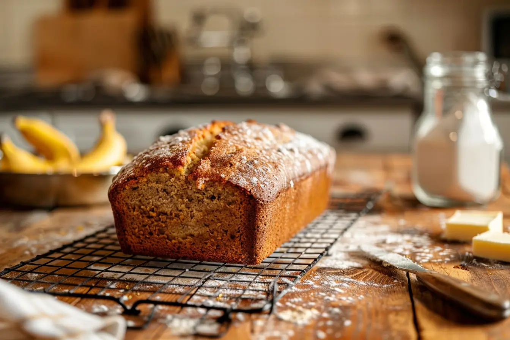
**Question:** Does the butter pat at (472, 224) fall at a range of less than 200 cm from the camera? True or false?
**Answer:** True.

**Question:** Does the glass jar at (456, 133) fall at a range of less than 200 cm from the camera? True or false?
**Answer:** True.

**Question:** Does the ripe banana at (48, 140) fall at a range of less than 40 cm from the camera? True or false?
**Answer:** False.

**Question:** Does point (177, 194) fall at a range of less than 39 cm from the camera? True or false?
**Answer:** False.

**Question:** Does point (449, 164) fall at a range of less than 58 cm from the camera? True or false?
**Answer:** False.

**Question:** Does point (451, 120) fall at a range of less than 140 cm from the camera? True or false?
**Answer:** True.

